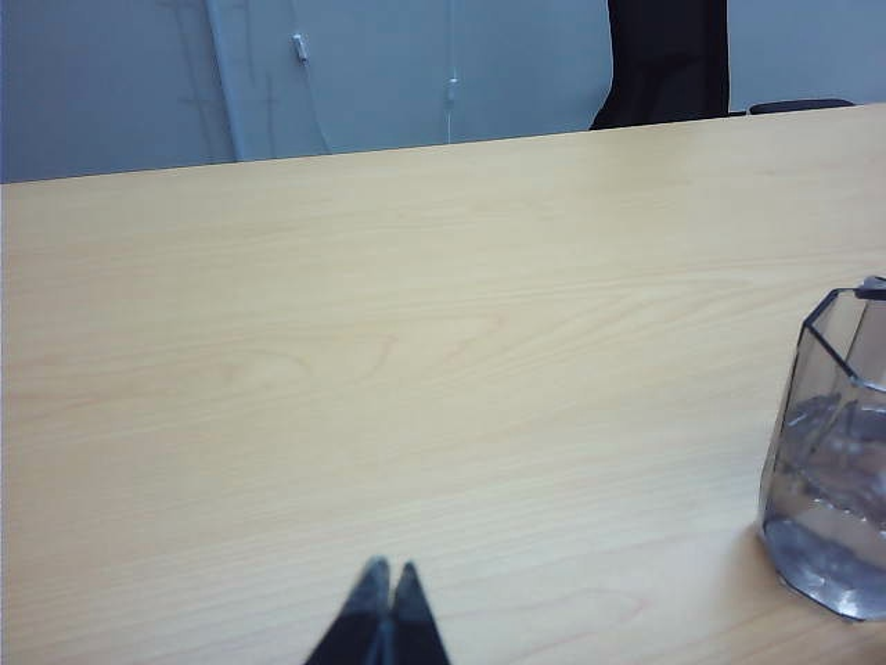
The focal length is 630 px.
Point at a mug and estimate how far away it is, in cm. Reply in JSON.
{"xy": [831, 485], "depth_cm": 21.4}
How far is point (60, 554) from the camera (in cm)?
26.1
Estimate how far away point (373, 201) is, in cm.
58.2
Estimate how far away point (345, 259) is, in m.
0.483
